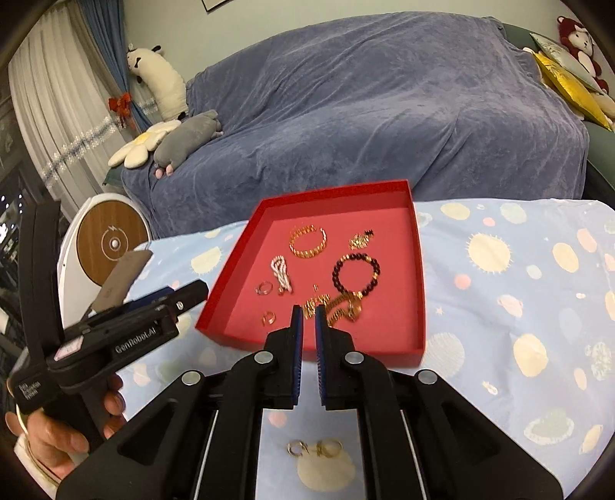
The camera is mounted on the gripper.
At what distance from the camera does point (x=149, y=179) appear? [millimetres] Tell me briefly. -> Around 1021 mm.
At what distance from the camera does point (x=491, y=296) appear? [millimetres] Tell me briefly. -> Around 198 mm.
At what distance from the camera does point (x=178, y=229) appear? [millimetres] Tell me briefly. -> Around 1080 mm.
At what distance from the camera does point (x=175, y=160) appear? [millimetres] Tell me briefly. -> Around 988 mm.
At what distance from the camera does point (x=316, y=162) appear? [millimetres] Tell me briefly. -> Around 744 mm.
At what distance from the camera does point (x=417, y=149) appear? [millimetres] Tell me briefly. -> Around 626 mm.
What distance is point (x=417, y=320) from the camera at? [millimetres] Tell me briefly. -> About 215 mm from the camera.
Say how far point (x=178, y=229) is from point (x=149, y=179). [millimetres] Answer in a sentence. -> That's roughly 332 mm.
